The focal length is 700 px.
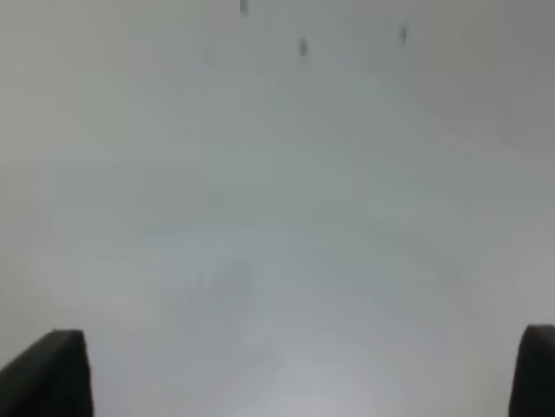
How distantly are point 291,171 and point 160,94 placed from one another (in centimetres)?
5.9

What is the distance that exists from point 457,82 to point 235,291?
12.2 centimetres

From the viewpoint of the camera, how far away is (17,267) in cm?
27.6

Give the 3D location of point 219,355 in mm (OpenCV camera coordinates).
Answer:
(-24, 61, 292)

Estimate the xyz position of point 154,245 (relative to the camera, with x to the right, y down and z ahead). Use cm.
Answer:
(-4.9, 1.5, 28.0)

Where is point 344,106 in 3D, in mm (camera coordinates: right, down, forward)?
(26, -40, 276)

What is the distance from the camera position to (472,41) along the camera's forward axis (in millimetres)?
275

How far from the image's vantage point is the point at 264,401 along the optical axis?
0.975ft

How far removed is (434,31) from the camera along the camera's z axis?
27.3cm

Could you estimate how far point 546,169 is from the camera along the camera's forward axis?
29.0 cm

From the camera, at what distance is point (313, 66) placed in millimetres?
271

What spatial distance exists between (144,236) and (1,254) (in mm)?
55

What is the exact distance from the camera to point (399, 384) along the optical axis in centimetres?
30.3

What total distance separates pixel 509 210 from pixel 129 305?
161 mm

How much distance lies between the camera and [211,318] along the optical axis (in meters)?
0.289

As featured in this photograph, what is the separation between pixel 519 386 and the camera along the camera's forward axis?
0.119m

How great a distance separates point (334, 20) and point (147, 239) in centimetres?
11.3

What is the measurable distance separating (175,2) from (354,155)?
0.296ft
